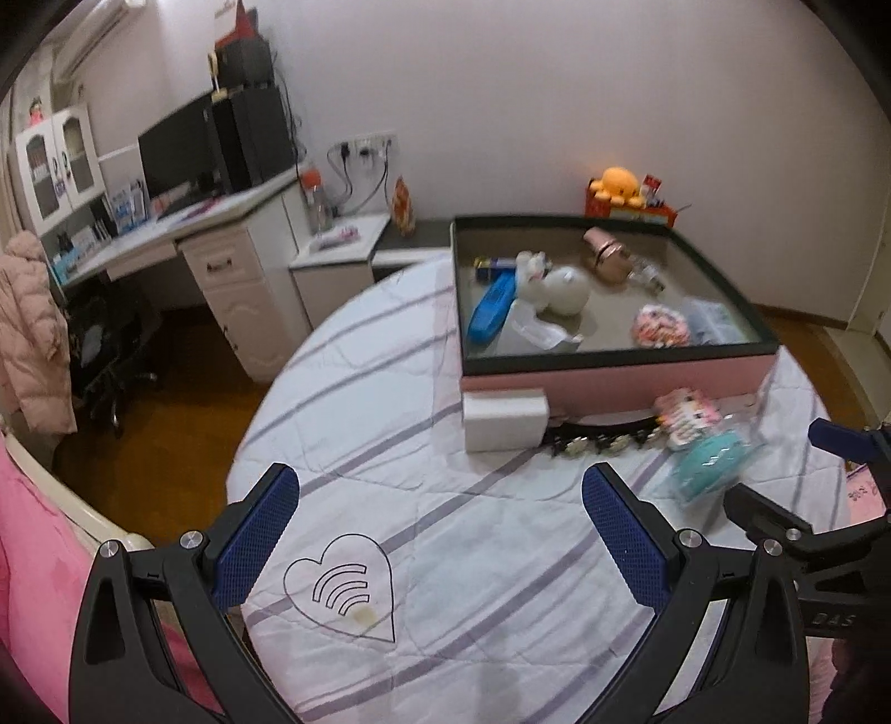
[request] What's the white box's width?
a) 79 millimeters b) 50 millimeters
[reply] b) 50 millimeters
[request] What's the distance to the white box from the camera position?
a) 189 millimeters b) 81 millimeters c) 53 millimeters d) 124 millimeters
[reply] a) 189 millimeters
